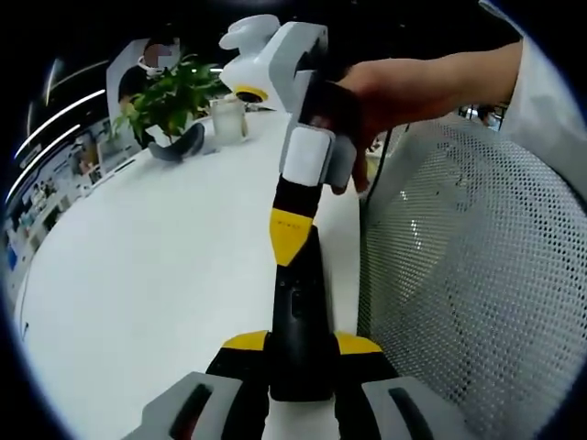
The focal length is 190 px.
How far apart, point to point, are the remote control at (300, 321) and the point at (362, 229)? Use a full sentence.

The real-world distance between the remote control at (300, 321) and the point at (362, 229) is approximately 14.8cm.

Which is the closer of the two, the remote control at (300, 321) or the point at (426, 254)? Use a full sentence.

Comparing the remote control at (300, 321) with the point at (426, 254), the nearer to the camera is the remote control at (300, 321).

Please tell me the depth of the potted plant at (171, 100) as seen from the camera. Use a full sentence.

In this image, the depth of the potted plant at (171, 100) is roughly 34.7cm.

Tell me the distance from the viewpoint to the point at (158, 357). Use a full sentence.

The distance from the camera to the point at (158, 357) is 9.7cm.

